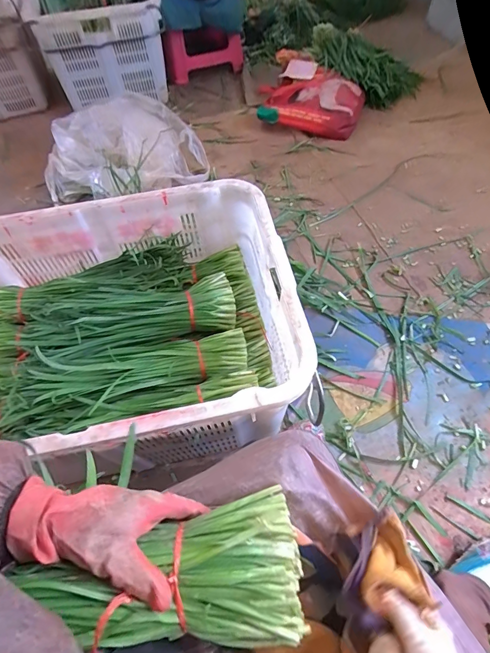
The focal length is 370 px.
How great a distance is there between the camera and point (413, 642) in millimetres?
290

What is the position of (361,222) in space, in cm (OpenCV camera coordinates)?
(37.3, -33.4, 119.5)

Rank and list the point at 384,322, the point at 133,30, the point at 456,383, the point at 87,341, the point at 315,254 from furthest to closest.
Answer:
the point at 133,30
the point at 315,254
the point at 384,322
the point at 456,383
the point at 87,341

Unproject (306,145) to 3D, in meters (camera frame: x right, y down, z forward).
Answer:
(0.235, -0.689, 1.417)

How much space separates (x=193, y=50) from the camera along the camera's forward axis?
64.74 inches

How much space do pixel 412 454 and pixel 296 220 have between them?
767mm

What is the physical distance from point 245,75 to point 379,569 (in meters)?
1.85

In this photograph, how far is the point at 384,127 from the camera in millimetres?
1486

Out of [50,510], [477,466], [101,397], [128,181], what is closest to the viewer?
[50,510]

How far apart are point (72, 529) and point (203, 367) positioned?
400 mm

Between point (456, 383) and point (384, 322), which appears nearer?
point (456, 383)

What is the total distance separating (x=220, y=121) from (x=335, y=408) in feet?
4.04

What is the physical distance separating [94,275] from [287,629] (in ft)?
2.51

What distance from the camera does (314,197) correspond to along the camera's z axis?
1265 millimetres

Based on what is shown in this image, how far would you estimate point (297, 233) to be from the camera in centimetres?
118.2

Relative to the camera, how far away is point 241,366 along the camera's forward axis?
68.1cm

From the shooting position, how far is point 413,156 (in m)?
1.39

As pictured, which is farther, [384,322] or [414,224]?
[414,224]

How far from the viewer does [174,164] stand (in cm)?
125.5

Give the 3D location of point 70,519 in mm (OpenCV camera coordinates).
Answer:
(-136, 150, 290)

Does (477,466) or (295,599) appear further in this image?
(477,466)

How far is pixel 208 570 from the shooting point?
297mm

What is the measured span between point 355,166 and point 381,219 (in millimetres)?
286
